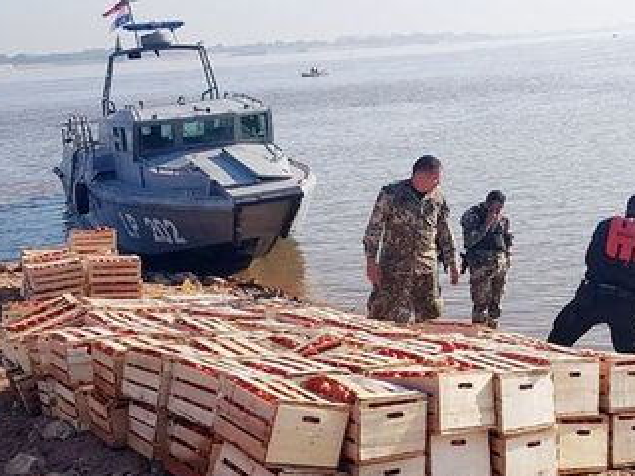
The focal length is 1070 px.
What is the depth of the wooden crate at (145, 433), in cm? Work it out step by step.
Endpoints: (144, 403), (143, 457)
True span ≈ 33.4 cm
Span in the image = √((144 − 143)² + (457 − 403)²) = 54 px
Depth = focal length × true span / span in the image = 1070 × 33.4 / 54 = 661.8 cm
